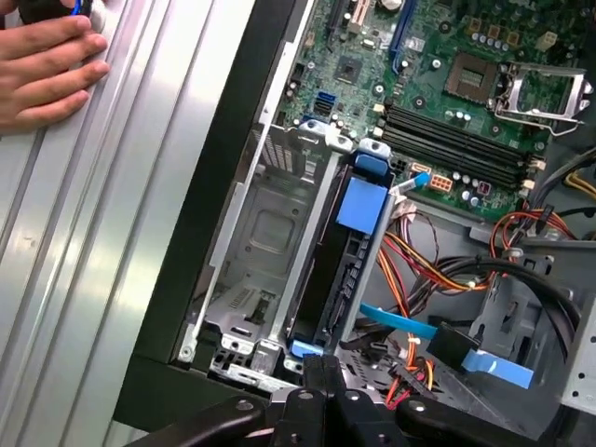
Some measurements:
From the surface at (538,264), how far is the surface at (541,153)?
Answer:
roughly 10.9 centimeters
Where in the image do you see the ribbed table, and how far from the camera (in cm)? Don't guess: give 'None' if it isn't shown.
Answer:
(84,279), 35.5 centimeters
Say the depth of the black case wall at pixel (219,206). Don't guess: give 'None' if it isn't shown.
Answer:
Approximately 18.1 centimeters.
